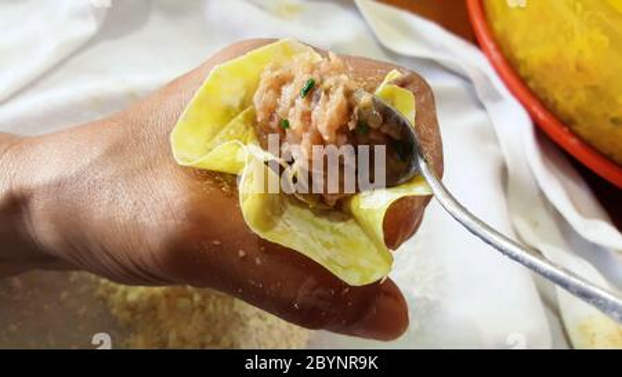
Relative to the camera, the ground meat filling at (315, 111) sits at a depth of 40 cm.
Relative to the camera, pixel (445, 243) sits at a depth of 54 cm.
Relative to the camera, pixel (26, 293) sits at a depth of 53 cm.
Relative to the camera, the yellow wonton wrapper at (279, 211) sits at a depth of 41 cm.
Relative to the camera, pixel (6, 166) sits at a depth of 48 cm.
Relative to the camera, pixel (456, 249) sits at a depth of 54 cm.
